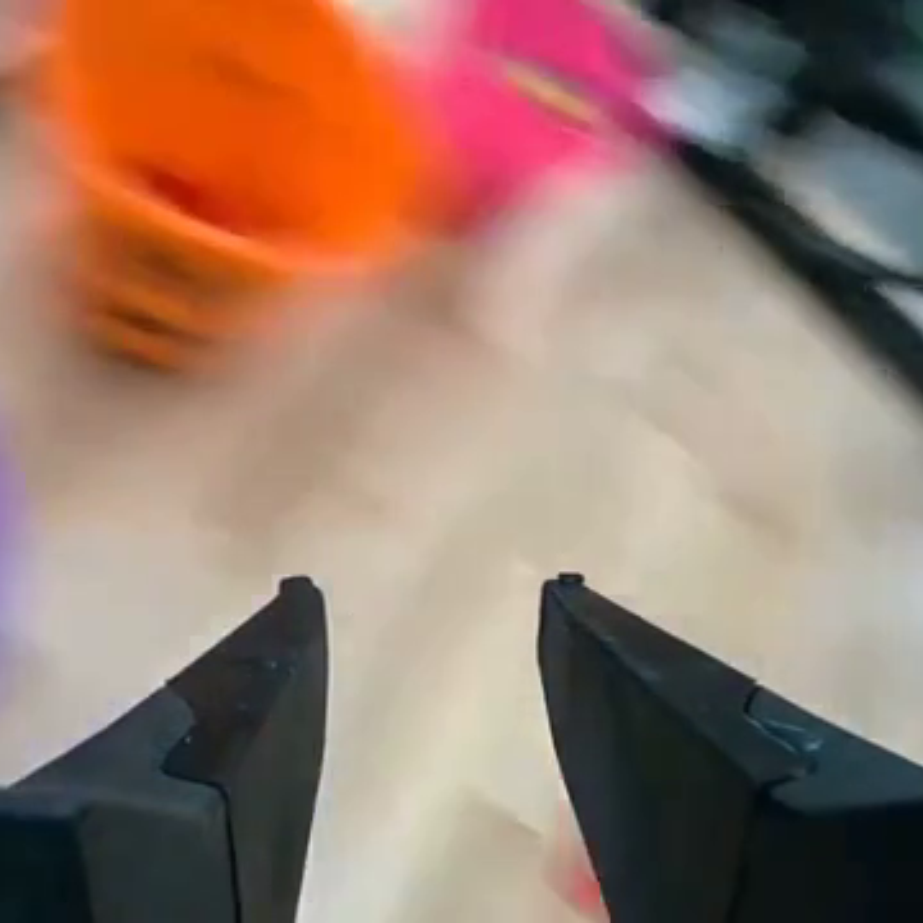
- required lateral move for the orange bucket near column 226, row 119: Left
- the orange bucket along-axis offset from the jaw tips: 34.2 centimeters
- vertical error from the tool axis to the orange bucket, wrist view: Up by 7.8 centimeters
